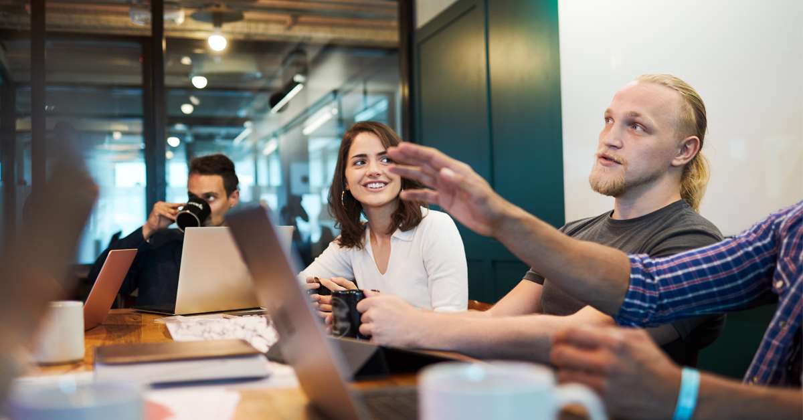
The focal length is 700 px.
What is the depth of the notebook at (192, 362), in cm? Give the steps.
Endpoints: (93, 368), (267, 359)
True size ≈ 24.0 cm
Size in the image = √((267 - 93)² + (368 - 359)²) = 174 px
Depth = focal length · true size / size in the image = 700 · 24.0 / 174 = 96.6 cm
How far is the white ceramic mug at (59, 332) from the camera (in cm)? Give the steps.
Endpoints: (59, 301), (59, 364)
True size ≈ 11.4 cm
Size in the image = 364 - 301 = 63 px
Depth = focal length · true size / size in the image = 700 · 11.4 / 63 = 126.7 cm
